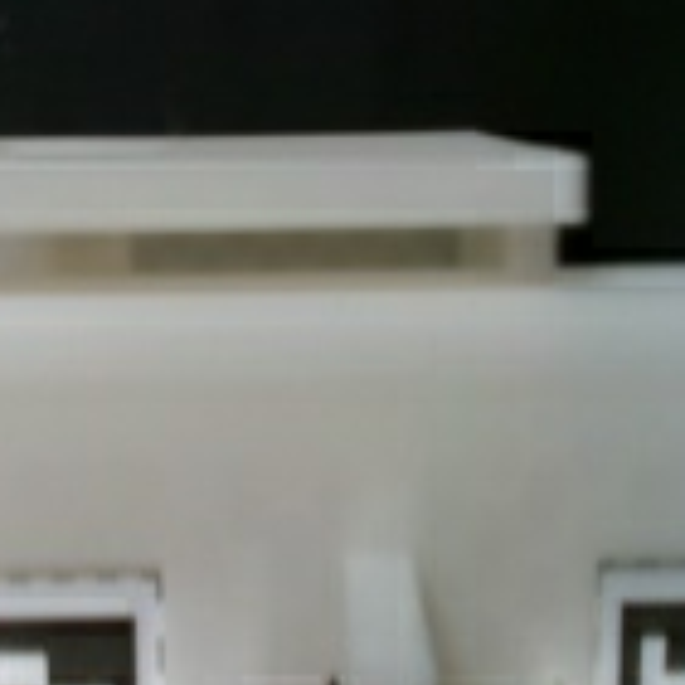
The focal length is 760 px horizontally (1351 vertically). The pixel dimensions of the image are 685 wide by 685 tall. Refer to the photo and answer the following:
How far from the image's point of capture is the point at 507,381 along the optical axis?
103 millimetres

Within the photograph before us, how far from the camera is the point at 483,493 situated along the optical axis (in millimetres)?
104

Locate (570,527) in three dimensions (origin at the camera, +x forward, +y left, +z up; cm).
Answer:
(10.5, -3.1, -1.4)

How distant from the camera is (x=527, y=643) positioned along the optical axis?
0.11 m

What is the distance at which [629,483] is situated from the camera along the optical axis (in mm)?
105

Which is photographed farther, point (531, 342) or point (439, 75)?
point (439, 75)

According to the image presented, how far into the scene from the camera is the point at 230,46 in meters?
0.13

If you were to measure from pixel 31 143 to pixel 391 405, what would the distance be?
72 millimetres

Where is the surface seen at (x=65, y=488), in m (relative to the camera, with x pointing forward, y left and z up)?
(0.101, 0.037, -0.011)

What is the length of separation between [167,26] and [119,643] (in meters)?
0.06

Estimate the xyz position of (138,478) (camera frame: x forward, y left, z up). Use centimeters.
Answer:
(10.2, 2.7, -1.0)

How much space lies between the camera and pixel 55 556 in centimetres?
10.2

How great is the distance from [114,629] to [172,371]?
0.072ft

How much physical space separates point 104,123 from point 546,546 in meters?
0.08

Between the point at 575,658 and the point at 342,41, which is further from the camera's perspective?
the point at 342,41

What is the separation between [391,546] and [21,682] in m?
0.05

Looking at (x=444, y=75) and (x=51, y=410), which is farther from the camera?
(x=444, y=75)

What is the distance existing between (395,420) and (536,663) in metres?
0.03

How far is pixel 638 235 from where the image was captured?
13.9cm

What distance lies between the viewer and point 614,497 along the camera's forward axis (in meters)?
0.10

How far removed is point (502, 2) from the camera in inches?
5.29
